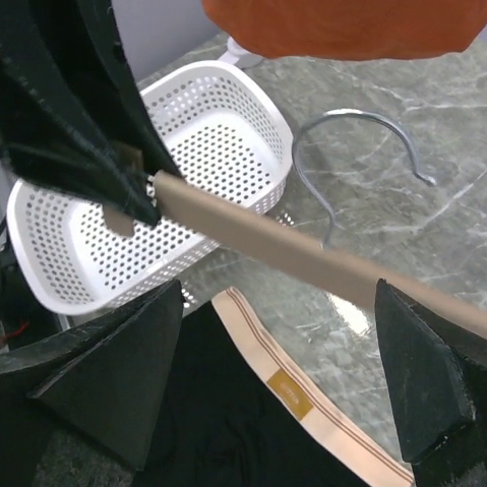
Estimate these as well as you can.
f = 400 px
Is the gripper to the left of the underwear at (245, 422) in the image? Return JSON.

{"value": false}

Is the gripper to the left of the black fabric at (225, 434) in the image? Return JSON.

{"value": false}

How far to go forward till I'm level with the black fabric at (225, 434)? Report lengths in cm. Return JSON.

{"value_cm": 3.7}

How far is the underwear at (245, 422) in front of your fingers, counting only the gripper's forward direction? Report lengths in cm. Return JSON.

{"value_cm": 4.8}

